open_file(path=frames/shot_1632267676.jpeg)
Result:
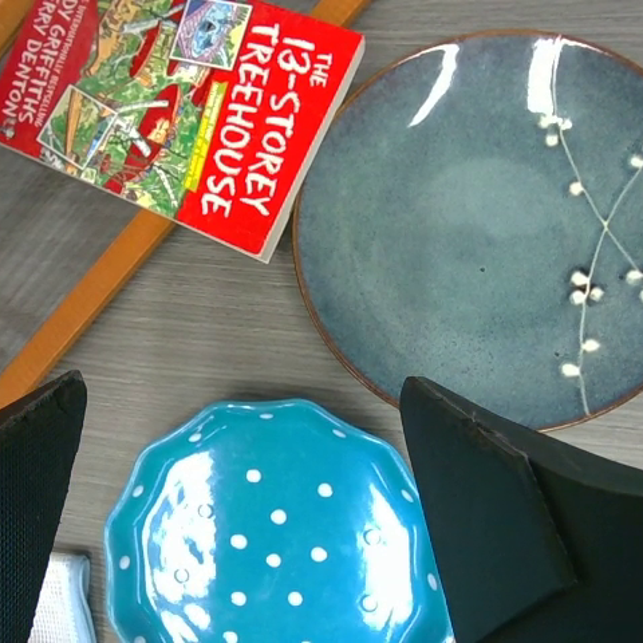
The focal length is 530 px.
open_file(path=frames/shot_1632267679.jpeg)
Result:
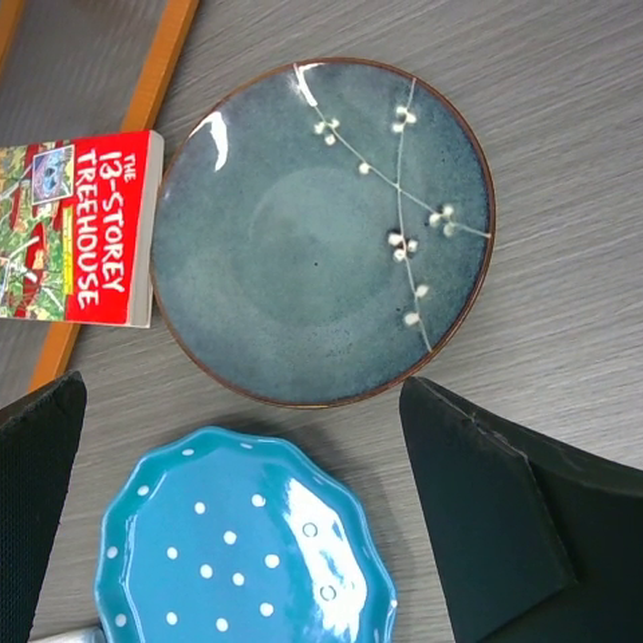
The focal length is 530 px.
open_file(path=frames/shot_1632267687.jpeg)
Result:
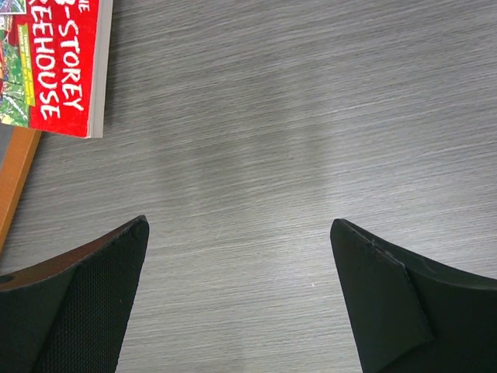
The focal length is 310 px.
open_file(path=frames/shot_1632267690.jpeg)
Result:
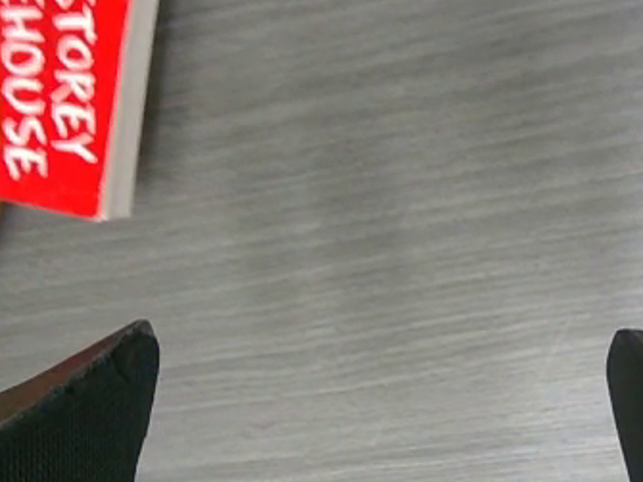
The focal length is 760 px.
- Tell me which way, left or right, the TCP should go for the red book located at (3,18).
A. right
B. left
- B. left
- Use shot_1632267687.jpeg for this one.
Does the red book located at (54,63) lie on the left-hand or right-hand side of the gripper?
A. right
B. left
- B. left
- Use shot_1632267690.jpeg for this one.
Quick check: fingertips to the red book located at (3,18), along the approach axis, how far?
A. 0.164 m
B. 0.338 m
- A. 0.164 m
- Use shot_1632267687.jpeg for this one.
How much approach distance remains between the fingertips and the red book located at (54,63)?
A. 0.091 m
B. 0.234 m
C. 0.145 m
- C. 0.145 m
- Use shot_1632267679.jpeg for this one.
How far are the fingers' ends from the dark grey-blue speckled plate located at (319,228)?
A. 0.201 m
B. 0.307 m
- A. 0.201 m
